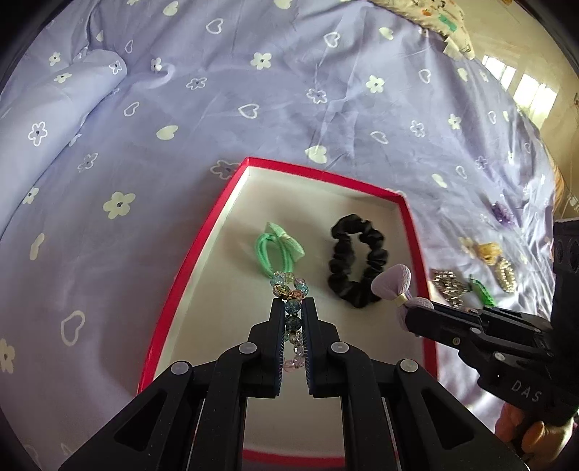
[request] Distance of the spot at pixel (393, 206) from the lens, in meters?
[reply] I'd estimate 0.280 meters.
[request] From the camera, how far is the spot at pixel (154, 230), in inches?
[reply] Close to 7.9 inches.
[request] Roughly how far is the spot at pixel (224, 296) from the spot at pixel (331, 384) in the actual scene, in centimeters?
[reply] roughly 13.7 centimeters
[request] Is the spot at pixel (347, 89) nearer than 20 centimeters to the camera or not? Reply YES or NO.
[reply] NO
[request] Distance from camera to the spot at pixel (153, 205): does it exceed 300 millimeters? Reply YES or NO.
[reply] NO
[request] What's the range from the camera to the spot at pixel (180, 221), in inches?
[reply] Maybe 8.5 inches.
